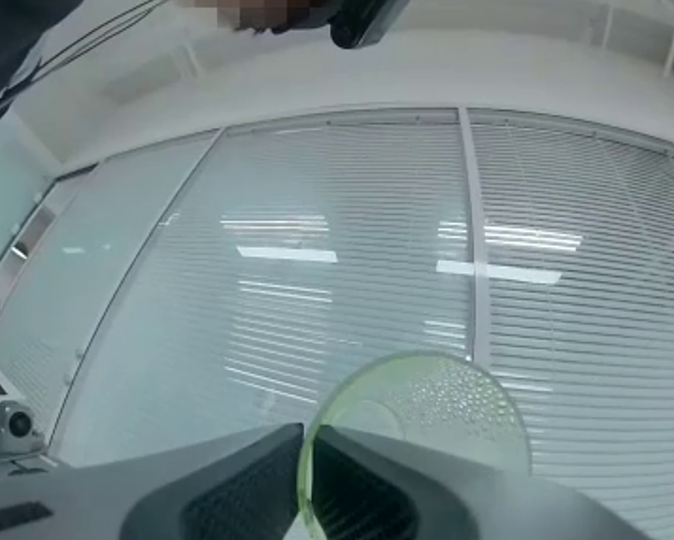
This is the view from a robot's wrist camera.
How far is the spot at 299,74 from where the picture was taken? That's 149.2 cm.
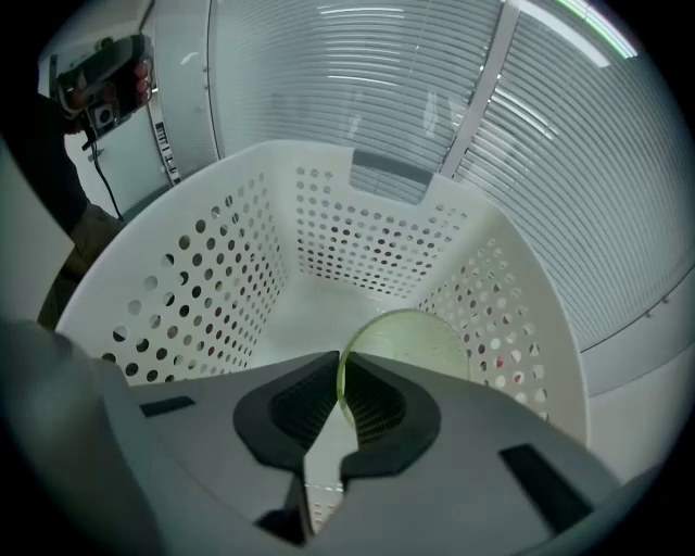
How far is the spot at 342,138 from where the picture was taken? That's 42.6 cm.
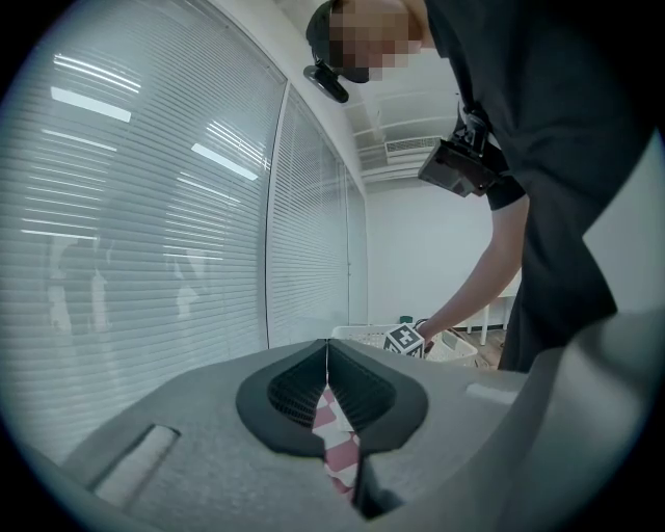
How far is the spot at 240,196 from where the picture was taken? That's 53.1 cm.
